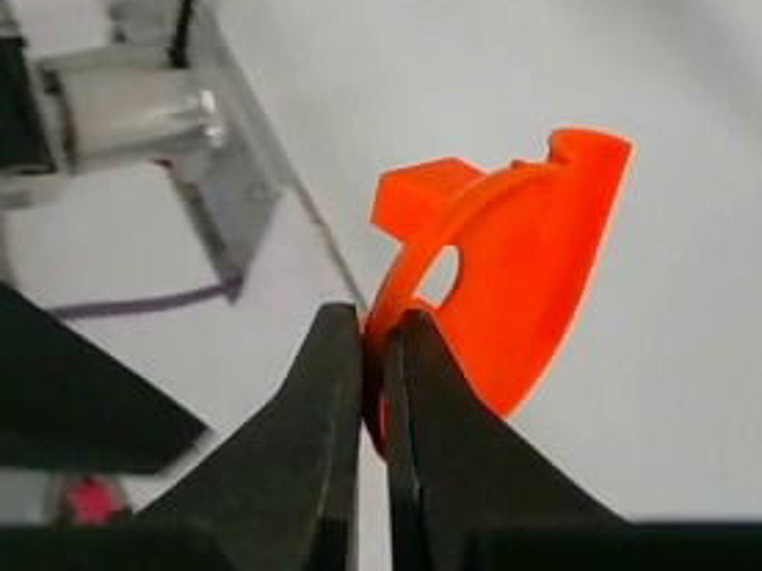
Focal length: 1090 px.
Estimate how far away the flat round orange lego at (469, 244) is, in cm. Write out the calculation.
Physical size ≈ 3.4 cm
Endpoints: (371, 211), (585, 285)
Size in pixels = √((585 - 371)² + (285 - 211)²) = 226 px
Depth = focal length · physical size / size in pixels = 1090 · 3.4 / 226 = 16.4 cm
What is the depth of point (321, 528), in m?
0.07
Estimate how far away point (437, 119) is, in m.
0.42
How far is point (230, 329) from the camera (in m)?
0.64
